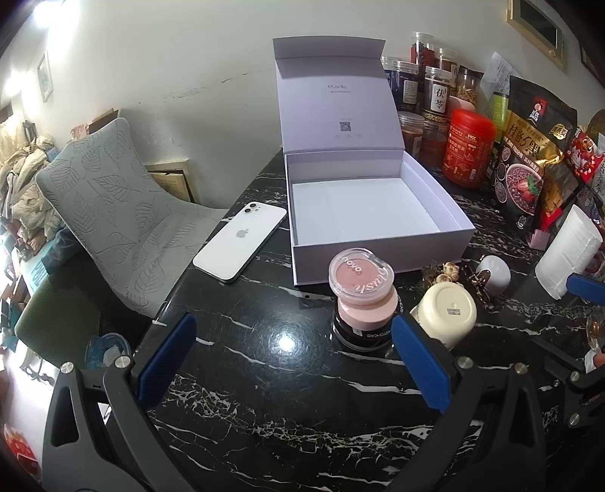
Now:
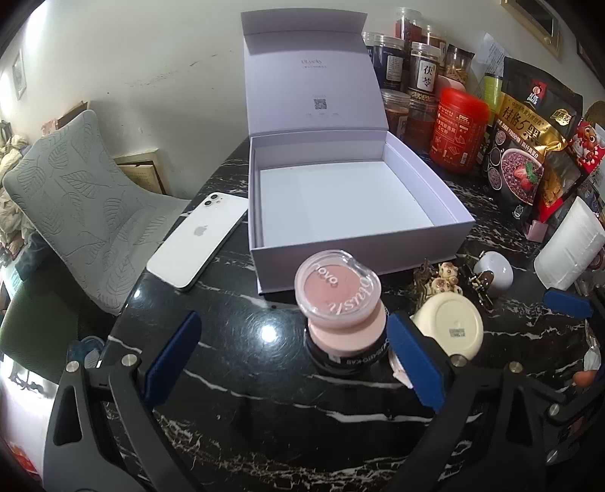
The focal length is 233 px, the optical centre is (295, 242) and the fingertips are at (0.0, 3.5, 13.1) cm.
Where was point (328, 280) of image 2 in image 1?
[354, 269]
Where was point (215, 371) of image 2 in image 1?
[255, 348]
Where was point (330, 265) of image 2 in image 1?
[356, 258]
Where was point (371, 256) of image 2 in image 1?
[388, 256]
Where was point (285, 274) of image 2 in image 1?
[318, 268]
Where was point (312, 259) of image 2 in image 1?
[342, 254]
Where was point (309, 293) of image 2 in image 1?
[339, 278]
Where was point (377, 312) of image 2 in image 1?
[391, 295]
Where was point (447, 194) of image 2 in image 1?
[453, 206]
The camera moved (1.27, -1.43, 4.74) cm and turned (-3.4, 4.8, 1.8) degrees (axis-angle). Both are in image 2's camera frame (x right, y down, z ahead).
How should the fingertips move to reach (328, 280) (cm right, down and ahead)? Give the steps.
In image 1: (354, 269)
Lens distortion: small
With the camera's turn undone = (354, 269) rotated by (3.4, -4.8, -1.8) degrees = (334, 253)
Parallax in y = 253 - 280 = -27 px
Pixels from centre = 253 - 242 = 11 px
Depth = (focal length · move down - pixels from centre · move ahead) / parallax = (233 · (-1.43) - 11 · 4.74) / (-27) = (-333.19 - 52.14) / (-27) = -385.33 / (-27) = 14.3 cm
Right of the camera = (x - centre x) · depth / focal length = (328 - 295) · 14.3 / 233 = 2.0 cm
Down from the camera = (y - centre y) · depth / focal length = (280 - 242) · 14.3 / 233 = 2.3 cm
Offset = (right, down, depth) - fingertips = (2.0, 2.3, 14.3) - (0.0, 3.5, 13.1) = (2.0, -1.2, 1.2) cm
Between the fingers? maybe
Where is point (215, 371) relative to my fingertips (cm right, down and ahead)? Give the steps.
In image 1: (255, 348)
Lens distortion: too large to triangulate
Depth ≈ 16.1 cm
Right of the camera ≈ -6.5 cm
Down from the camera ≈ 10.5 cm
Offset = (right, down, depth) - fingertips = (-6.5, 10.5, 16.1) - (0.0, 3.5, 13.1) = (-6.5, 7.0, 3.0) cm
Between the fingers? no
